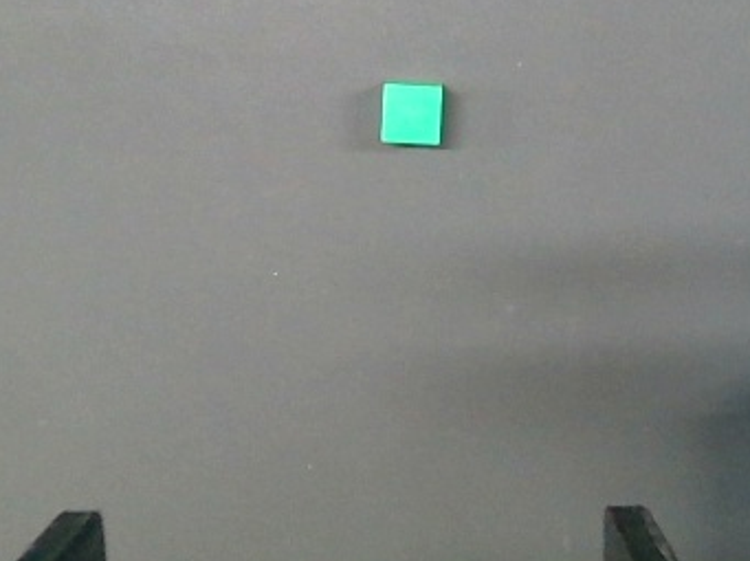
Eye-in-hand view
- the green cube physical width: 3.7 cm
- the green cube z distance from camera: 53.1 cm
